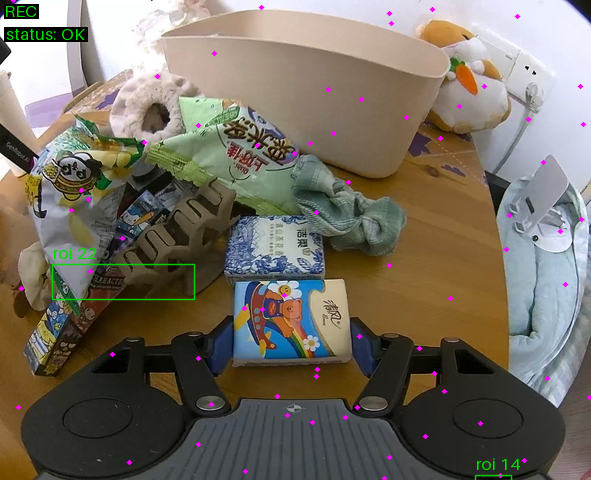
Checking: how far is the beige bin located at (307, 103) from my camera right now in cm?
19.6
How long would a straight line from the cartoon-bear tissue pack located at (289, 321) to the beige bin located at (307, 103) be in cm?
16.9
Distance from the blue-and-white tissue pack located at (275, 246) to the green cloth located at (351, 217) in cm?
5.1
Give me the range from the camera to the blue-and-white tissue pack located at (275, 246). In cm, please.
17.7
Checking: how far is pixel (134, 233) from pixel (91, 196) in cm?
4.1
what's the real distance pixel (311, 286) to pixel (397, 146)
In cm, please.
14.8
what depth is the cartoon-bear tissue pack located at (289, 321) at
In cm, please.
12.7
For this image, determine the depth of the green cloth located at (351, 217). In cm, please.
16.4
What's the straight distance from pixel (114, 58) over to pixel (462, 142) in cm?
74.5
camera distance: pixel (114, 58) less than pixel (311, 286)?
Nope
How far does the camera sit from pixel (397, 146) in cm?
20.4
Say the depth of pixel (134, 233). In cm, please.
15.0
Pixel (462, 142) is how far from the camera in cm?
31.0
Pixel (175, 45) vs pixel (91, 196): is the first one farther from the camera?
Yep
